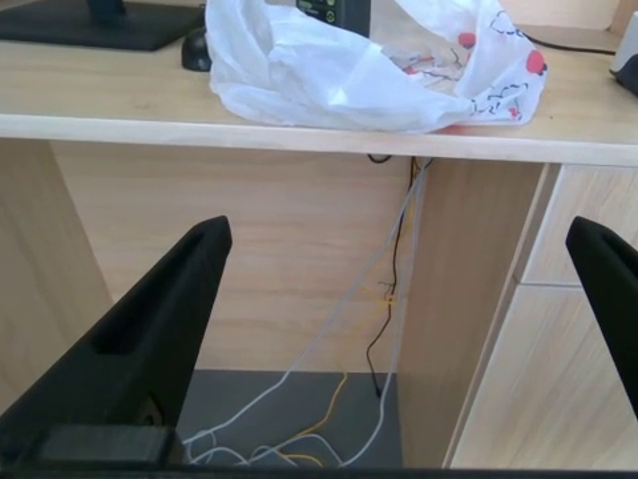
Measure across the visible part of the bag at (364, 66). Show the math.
Actual span ≈ 29.0 cm
Opposite edges: (213, 66), (546, 66)
Span in the image = 546 − 213 = 333 px
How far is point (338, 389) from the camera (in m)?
1.172
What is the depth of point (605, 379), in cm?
52.2
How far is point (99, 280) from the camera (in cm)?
100.3
